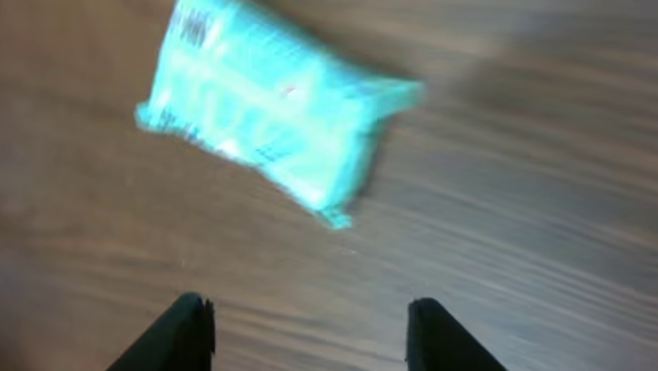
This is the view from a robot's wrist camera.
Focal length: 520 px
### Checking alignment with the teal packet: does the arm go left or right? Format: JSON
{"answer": "left"}

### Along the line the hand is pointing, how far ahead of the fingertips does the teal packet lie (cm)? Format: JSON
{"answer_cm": 12.8}

